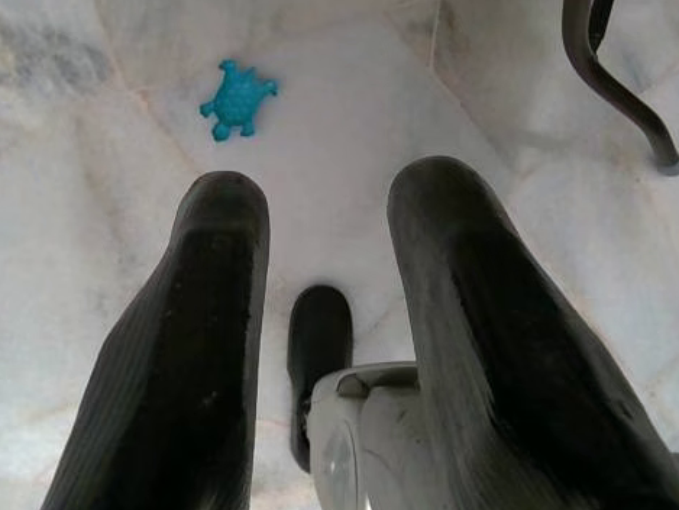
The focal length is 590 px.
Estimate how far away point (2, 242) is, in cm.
63.8
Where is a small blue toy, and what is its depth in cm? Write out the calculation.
Position in the image: (238, 100)
Edge pixels: (218, 140), (253, 69)
Apparent size = √((253 − 218)² + (140 − 69)²) = 79 px
Real size ≈ 9.1 cm
Depth = focal length × real size ÷ apparent size = 590 × 9.1 ÷ 79 = 68.0 cm
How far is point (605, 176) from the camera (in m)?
0.703
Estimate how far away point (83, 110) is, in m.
0.659
